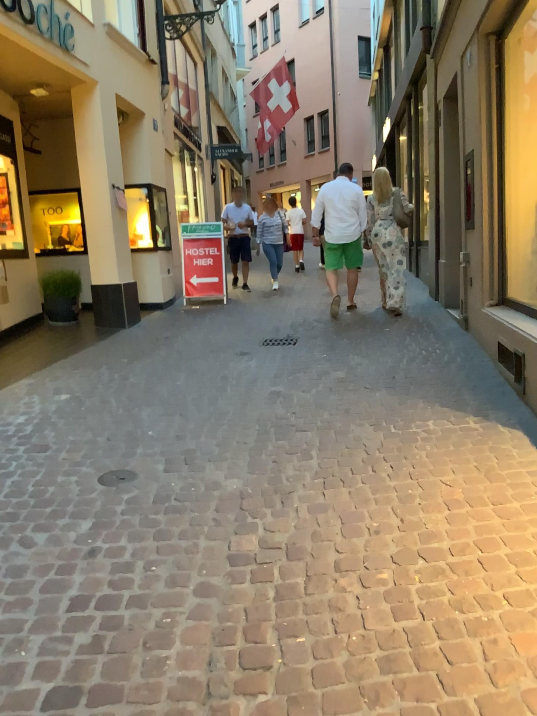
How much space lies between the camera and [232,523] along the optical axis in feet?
8.47

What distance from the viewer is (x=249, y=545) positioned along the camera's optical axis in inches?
94.2

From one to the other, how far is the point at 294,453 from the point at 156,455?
0.77 meters

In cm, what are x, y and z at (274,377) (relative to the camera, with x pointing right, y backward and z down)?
(5, -475, 22)

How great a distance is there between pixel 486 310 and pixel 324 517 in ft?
9.48

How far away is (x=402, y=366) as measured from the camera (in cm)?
472

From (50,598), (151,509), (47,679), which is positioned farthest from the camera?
(151,509)

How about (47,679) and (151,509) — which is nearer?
(47,679)

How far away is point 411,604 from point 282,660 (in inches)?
18.2

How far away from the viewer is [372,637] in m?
1.81

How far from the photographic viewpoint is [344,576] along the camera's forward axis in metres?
2.12

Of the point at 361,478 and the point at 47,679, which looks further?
the point at 361,478

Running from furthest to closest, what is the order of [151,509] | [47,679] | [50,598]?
[151,509]
[50,598]
[47,679]

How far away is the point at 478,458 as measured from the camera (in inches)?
115

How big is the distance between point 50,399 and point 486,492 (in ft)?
10.4

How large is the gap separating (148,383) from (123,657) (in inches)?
121

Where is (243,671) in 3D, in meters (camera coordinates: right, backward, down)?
(-0.07, -1.74, 0.94)

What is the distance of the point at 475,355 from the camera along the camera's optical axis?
4.78 meters

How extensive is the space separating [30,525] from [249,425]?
1.50 m

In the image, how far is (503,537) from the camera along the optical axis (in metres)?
2.25

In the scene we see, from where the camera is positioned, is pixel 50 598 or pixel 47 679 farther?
pixel 50 598

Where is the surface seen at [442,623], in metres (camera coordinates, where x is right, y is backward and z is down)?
(0.53, -1.83, 0.84)

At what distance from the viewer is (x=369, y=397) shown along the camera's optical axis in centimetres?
408
